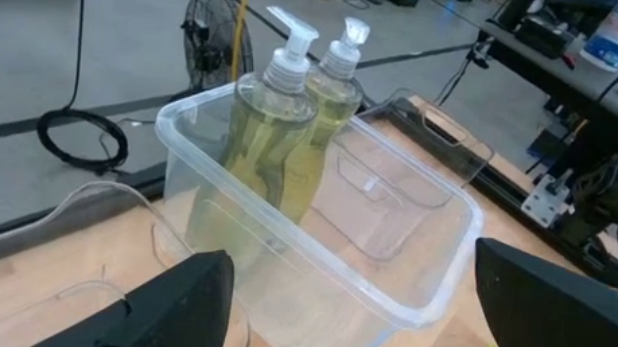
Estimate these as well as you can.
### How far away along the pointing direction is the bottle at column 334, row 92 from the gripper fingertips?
~26.4 centimeters.

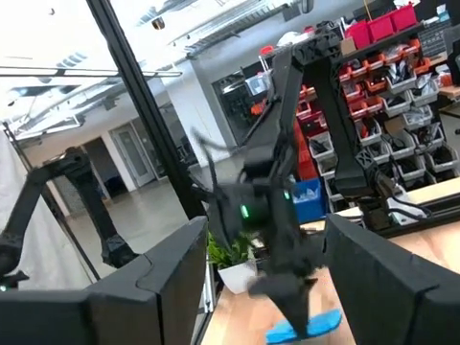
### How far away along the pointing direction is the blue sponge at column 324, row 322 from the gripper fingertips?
~23.1 centimeters.

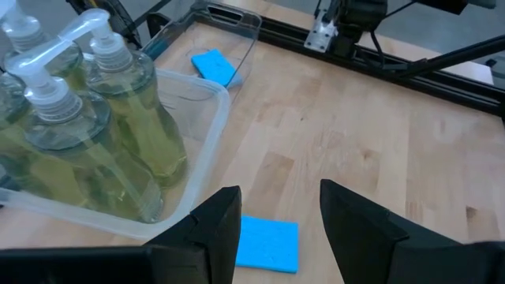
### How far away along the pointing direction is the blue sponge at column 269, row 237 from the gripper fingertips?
~18.1 centimeters.

